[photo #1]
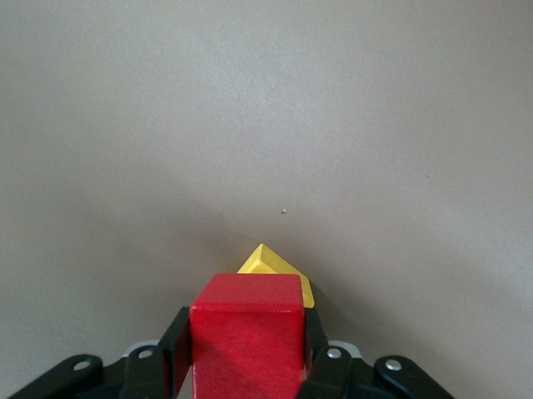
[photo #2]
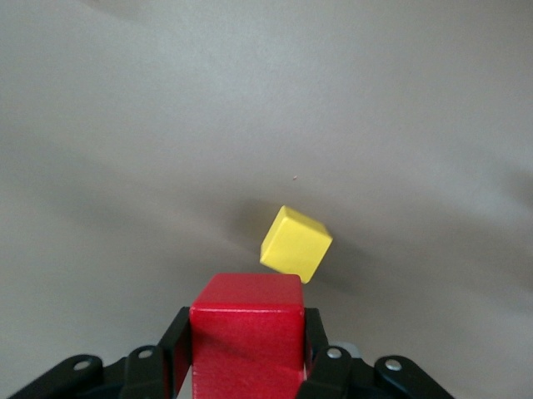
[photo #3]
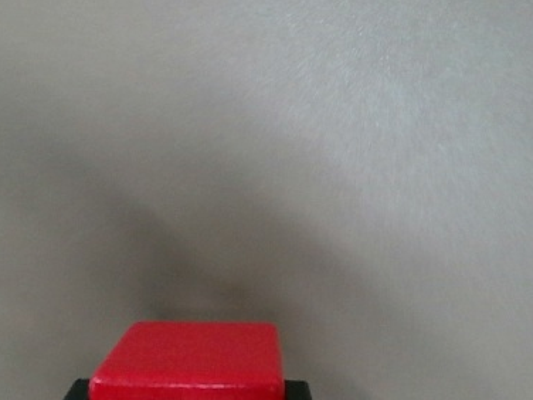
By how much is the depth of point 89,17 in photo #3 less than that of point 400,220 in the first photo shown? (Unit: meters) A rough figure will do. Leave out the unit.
0.04

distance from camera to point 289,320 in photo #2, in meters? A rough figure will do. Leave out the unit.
0.13

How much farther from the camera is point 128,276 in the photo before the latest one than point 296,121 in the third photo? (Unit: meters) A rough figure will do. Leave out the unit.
0.13

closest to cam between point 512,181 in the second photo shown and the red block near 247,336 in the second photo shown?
red block near 247,336 in the second photo shown

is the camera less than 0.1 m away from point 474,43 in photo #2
no

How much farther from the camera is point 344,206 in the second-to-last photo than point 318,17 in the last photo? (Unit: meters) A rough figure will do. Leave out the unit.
0.12

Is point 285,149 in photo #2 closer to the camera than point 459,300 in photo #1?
no

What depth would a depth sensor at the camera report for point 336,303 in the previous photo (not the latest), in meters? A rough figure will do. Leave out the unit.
0.36

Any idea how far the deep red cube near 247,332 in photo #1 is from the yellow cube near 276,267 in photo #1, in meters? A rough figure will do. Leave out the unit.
0.10

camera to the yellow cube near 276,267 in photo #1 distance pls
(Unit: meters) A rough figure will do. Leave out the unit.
0.23

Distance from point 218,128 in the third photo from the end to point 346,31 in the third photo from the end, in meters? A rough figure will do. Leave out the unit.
0.12

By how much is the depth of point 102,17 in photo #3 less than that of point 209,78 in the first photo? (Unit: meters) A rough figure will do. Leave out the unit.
0.03

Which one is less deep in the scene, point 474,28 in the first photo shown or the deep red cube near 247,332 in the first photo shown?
deep red cube near 247,332 in the first photo shown

